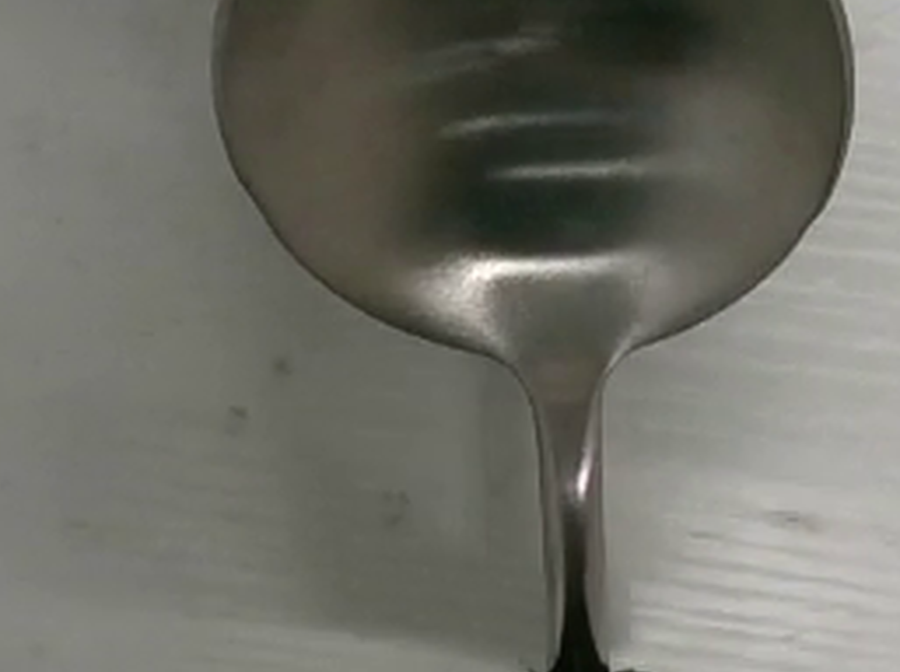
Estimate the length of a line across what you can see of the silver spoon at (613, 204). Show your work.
True size ≈ 4.5 cm
Endpoints: (400, 328), (849, 69)
Size in the image = √((849 - 400)² + (328 - 69)²) = 518 px
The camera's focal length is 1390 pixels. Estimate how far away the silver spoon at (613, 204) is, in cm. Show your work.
Depth = focal length · true size / size in the image = 1390 · 4.5 / 518 = 12.1 cm
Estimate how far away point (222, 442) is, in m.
0.143
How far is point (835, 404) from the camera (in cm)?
14.8
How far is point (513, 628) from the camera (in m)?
0.157
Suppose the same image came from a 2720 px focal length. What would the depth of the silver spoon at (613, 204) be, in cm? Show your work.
Depth = focal length · true size / size in the image = 2720 · 4.5 / 518 = 23.6 cm
